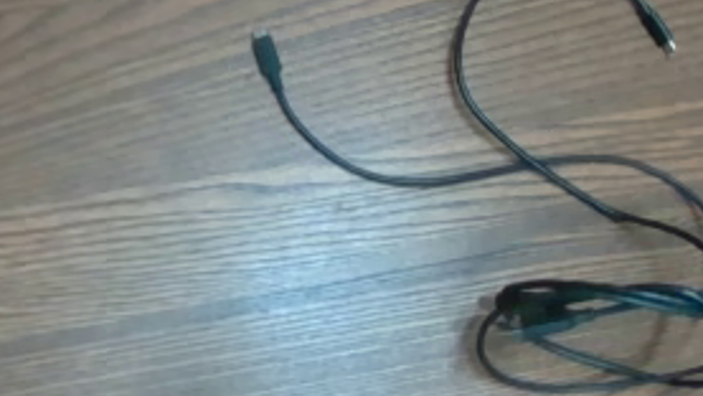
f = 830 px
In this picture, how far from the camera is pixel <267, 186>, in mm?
Approx. 485 mm
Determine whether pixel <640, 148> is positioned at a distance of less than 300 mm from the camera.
No
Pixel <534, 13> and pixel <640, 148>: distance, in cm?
Approx. 11 cm
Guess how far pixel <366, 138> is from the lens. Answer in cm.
Approx. 50 cm
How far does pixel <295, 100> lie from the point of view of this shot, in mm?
Approx. 501 mm
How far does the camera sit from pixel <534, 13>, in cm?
Approx. 54 cm
